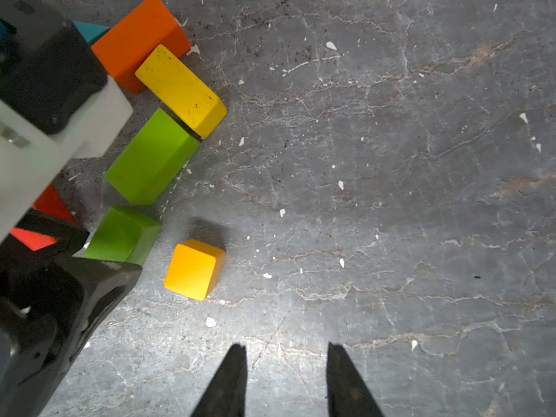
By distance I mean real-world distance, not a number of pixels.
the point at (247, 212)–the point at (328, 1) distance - 17 centimetres
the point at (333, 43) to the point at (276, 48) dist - 5 centimetres
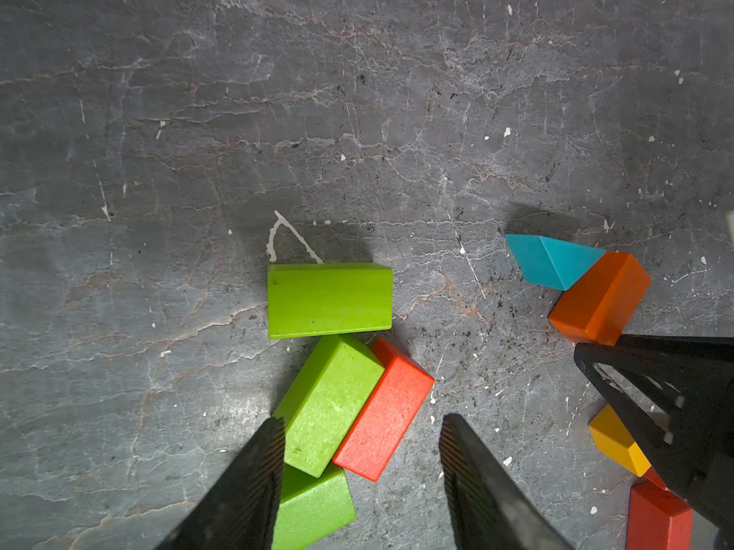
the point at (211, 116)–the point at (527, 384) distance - 26 centimetres
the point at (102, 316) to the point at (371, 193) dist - 14 centimetres
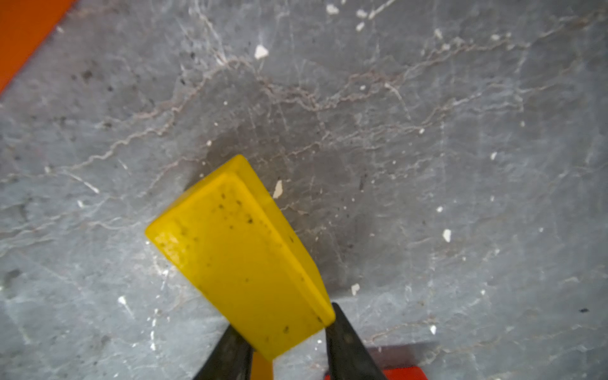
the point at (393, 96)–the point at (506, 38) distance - 5 centimetres
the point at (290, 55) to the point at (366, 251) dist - 8 centimetres
